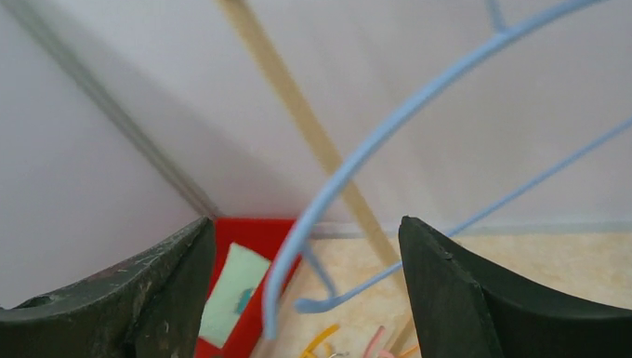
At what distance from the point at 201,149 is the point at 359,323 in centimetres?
51.0

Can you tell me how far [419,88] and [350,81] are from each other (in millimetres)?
110

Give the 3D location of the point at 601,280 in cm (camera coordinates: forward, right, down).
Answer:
(56.4, 40.6, 14.4)

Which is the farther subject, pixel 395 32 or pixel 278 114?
pixel 278 114

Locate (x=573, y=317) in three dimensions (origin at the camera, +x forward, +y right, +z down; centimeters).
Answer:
(5.2, 3.3, 1.8)

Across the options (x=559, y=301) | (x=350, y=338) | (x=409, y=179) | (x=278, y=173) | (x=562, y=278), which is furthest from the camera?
(x=278, y=173)

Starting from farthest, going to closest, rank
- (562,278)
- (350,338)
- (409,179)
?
(409,179), (350,338), (562,278)

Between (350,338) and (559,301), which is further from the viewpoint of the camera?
(350,338)

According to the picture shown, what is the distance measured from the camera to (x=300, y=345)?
2.422ft

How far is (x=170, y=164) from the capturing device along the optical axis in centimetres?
98.9

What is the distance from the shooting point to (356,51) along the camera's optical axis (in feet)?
1.965

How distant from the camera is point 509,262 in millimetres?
653

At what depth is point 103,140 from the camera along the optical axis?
2.878 ft

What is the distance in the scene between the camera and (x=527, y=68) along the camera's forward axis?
52.1 cm

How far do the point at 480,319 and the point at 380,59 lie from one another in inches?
22.02

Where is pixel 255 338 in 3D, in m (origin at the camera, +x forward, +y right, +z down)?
(0.783, -0.117, 0.306)

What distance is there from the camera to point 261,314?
2.603 feet

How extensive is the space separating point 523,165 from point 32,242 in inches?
34.68

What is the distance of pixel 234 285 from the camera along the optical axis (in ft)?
2.955

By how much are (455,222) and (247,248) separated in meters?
0.506

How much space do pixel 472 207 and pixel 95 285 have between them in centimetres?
72.9

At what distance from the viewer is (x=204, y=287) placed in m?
0.132
